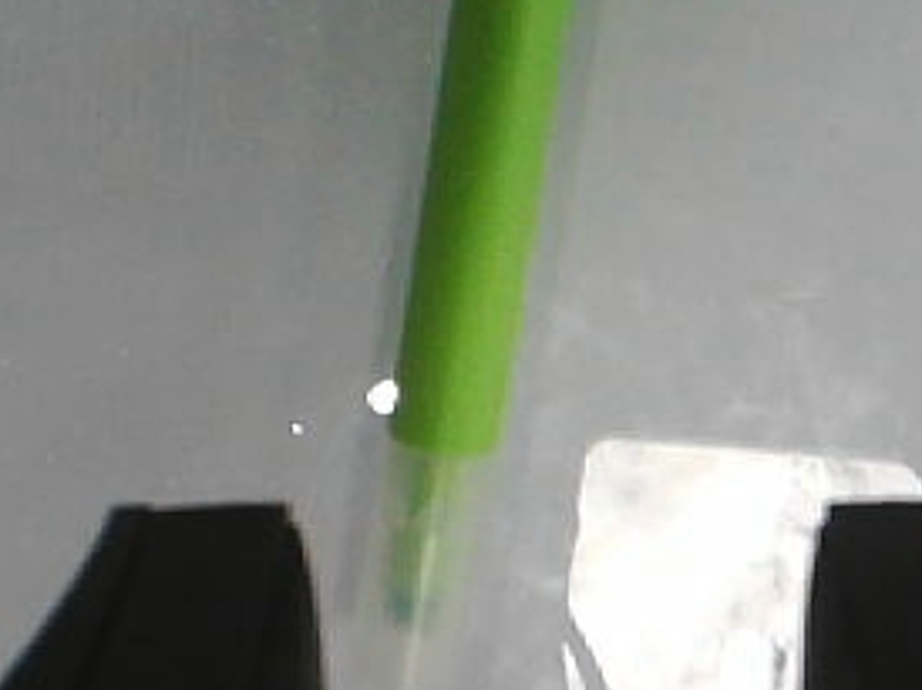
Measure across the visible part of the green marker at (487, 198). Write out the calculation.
True size: about 1.5 cm
Edges: (426, 190), (536, 206)
Size in pixels = sqrt((536 - 426)^2 + (206 - 190)^2) = 111 px
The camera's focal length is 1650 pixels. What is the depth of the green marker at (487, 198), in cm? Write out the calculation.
Distance from the camera = focal length * true size / size in pixels = 1650 * 1.5 / 111 = 22.3 cm
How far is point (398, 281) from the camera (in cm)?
23.3
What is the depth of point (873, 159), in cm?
23.4
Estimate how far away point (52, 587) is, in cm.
23.5
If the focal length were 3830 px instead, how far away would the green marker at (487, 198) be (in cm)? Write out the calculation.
Distance from the camera = focal length * true size / size in pixels = 3830 * 1.5 / 111 = 51.8 cm
